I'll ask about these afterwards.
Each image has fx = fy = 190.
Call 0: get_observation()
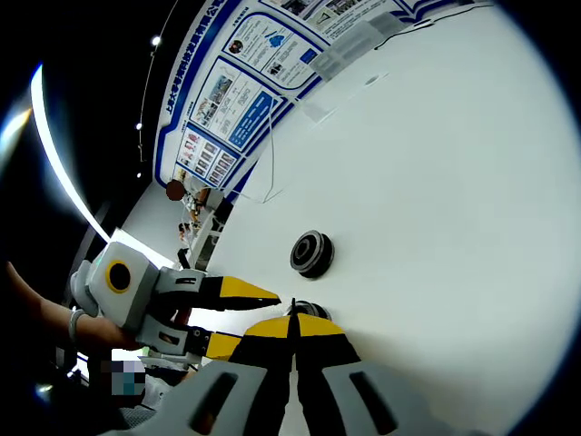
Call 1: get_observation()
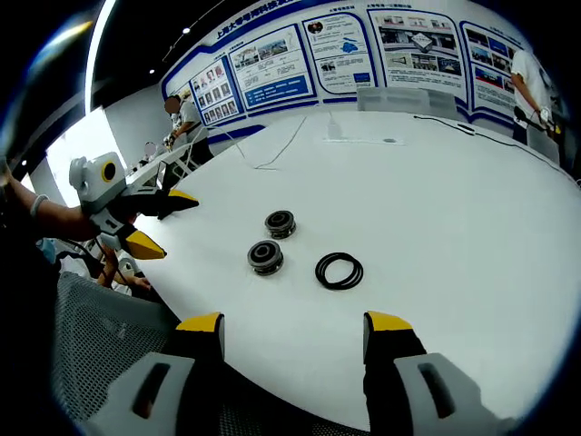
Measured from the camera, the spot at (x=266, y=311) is 0.2 m away.
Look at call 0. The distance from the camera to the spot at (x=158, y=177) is 3.6 m.
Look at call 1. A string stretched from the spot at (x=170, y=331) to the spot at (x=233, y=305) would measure 0.1 m.
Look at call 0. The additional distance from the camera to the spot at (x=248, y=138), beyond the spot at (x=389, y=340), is 2.4 m.
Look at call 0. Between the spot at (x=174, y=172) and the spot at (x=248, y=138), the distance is 2.0 m.
